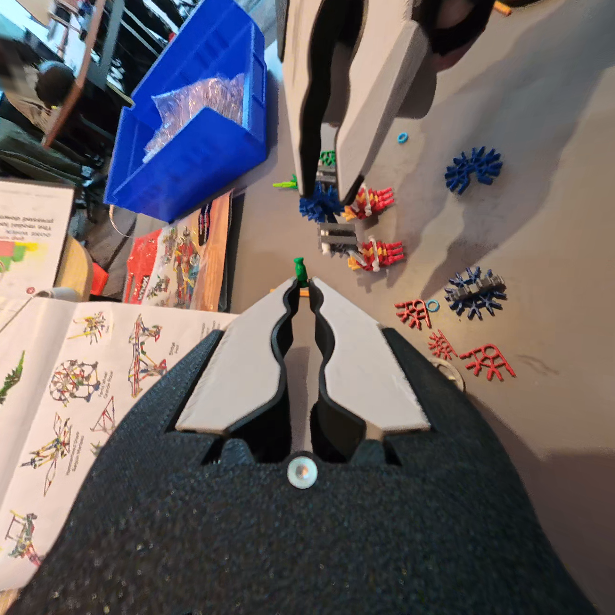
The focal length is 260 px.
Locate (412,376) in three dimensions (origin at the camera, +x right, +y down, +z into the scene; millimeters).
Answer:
(31, 21, 76)

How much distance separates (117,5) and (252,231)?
8.836 ft

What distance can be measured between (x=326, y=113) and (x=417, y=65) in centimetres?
5.9

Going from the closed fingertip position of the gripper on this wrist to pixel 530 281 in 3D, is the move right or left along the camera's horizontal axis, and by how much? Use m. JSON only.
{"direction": "right", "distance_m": 0.153}

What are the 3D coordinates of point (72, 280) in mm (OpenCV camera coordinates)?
(-214, -24, 236)

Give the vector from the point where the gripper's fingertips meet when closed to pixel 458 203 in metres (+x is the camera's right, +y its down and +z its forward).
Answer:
(0.125, -0.070, 0.062)

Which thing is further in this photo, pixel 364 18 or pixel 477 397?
pixel 477 397

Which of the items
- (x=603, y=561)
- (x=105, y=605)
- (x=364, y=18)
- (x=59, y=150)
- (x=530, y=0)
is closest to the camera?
(x=105, y=605)

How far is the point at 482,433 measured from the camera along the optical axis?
0.203 feet

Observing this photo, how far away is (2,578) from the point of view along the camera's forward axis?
0.159 m

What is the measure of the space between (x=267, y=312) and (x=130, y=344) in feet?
0.492

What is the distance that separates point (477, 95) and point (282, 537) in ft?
1.052

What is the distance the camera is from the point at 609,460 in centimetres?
14.2

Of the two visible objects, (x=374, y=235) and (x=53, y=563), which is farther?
(x=374, y=235)

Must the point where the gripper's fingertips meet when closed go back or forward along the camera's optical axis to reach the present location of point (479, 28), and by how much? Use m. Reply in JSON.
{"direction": "back", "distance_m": 0.044}

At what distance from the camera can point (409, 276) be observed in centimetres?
22.4

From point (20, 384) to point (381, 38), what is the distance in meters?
0.298

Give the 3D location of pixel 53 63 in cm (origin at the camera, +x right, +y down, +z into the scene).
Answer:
(-142.3, -136.4, 144.3)

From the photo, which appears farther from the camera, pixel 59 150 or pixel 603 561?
pixel 59 150

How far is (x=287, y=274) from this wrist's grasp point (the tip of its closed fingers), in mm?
158

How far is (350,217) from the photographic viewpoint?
0.261 metres

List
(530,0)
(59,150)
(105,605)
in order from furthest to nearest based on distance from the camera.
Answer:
(59,150), (530,0), (105,605)

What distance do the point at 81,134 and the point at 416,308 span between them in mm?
2920

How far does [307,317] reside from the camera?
0.276m

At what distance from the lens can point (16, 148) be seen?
250.8 cm

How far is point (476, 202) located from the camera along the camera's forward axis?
8.10 inches

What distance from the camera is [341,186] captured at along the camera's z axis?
126 mm
